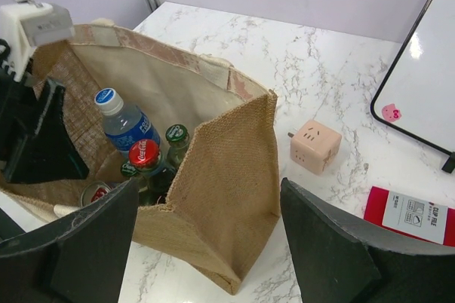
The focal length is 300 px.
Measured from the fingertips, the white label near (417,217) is 377 mm away.
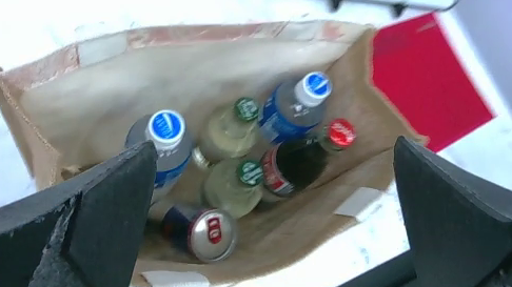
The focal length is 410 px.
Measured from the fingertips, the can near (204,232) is 277 mm away.
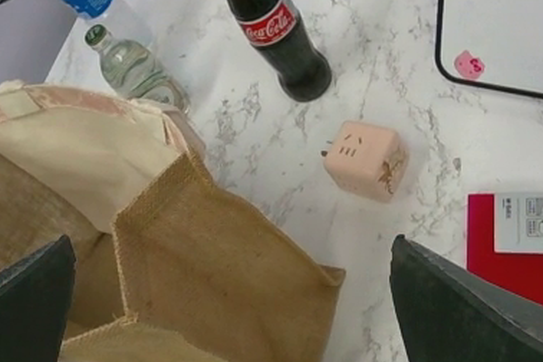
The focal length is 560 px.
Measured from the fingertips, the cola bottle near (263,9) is 439 mm away.
